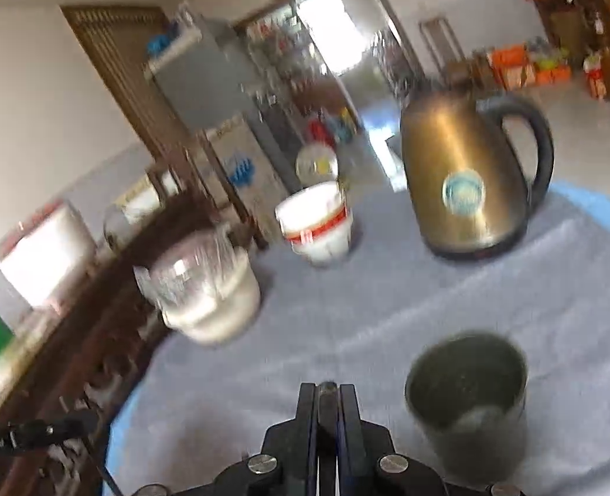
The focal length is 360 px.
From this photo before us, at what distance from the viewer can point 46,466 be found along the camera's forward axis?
1.275ft

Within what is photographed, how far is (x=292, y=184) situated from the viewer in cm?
291.6

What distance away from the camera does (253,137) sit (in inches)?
102.35

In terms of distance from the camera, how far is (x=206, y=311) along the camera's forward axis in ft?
1.722

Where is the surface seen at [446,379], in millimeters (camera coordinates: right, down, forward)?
(99, 90, 225)

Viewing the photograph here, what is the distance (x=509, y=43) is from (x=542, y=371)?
4694mm

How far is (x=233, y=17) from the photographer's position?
3.827 metres

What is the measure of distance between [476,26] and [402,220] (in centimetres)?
429.1

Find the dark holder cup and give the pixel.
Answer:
[470,407]

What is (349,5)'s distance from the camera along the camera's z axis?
369.4 cm

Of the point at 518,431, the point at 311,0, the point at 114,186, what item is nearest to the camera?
the point at 518,431

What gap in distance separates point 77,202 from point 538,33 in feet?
16.472

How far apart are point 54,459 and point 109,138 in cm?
219.2

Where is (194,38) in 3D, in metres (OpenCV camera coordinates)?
(-0.883, -1.703, 2.454)

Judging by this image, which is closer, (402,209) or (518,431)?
(518,431)

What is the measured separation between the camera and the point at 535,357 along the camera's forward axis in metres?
0.271

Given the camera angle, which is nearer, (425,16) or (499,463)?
(499,463)

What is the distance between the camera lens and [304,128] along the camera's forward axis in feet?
12.430
